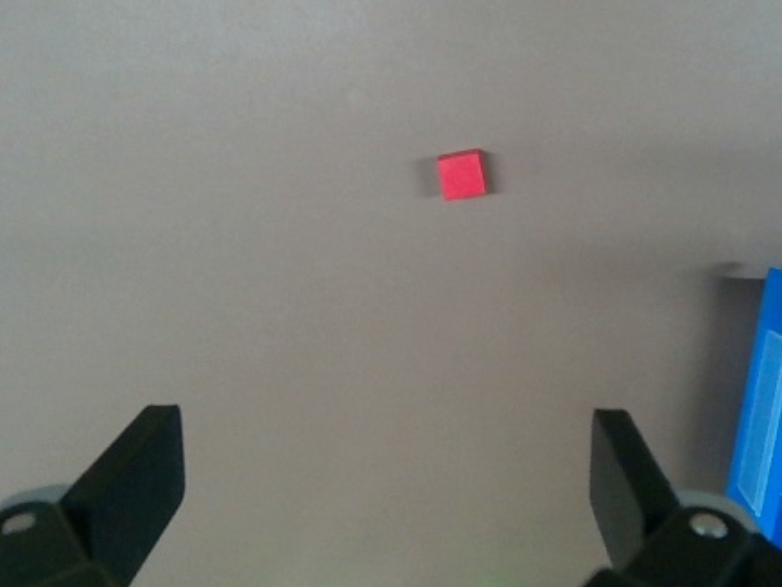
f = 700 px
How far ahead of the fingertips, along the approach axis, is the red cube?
about 43.2 centimetres
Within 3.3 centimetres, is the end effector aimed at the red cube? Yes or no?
no
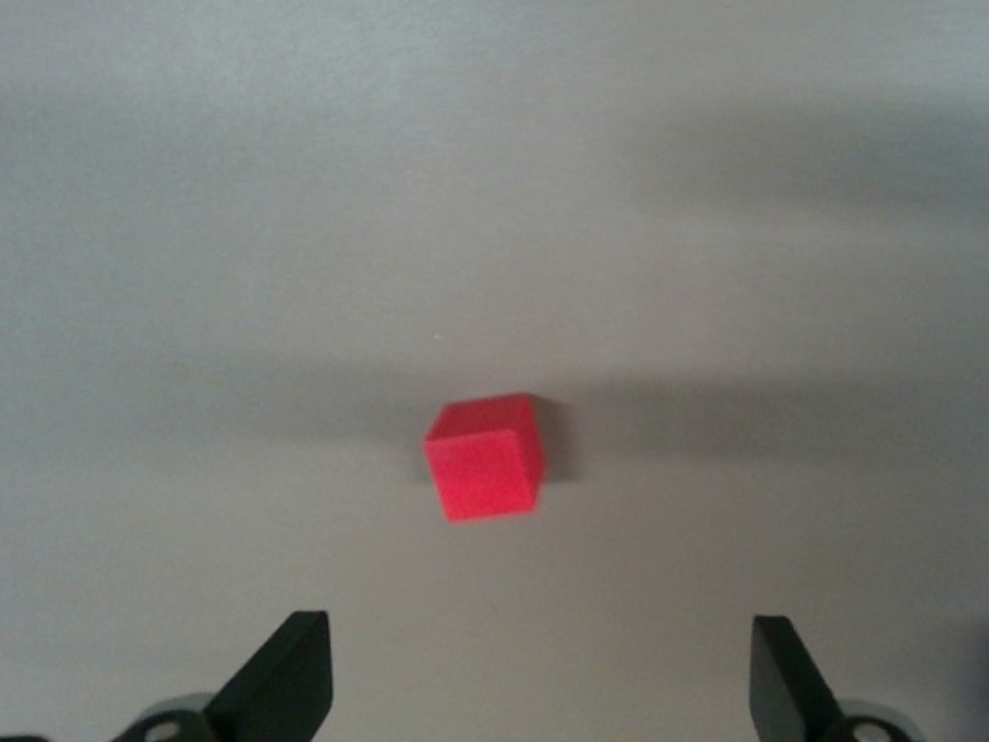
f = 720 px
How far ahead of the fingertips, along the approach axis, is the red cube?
about 9.0 centimetres
